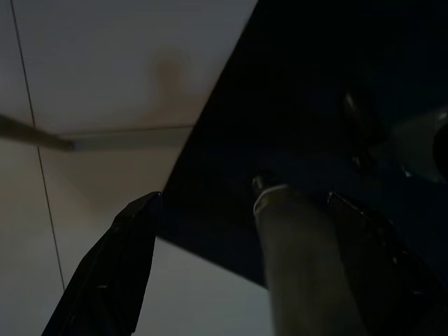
Let me know the depth of the spot at column 56, row 208. I need it in cm.
Seen from the camera, the spot at column 56, row 208 lies at a depth of 65.5cm.
Can you tell me whether the spot at column 190, row 128 or the spot at column 380, row 270 is closer to the camera?
Of the spot at column 380, row 270 and the spot at column 190, row 128, the one nearer the lens is the spot at column 380, row 270.
What distance is the spot at column 221, row 99 from the camera at? I need it in cm.
In camera coordinates, the spot at column 221, row 99 has a depth of 61.5cm.
Less than 30cm from the camera: is that where the spot at column 167, row 82 is? Yes or no?
No
Not the pixel distance, the real one: how far is the spot at column 56, row 208 from the spot at column 167, row 82? I need it in cm.
The vector from the spot at column 56, row 208 to the spot at column 167, row 82 has a length of 38.2cm.
In three-dimensional space, how far apart are the spot at column 346, row 92 and the spot at column 376, row 156? I need it in cm.
The segment joining the spot at column 346, row 92 and the spot at column 376, row 156 has a length of 14.8cm.
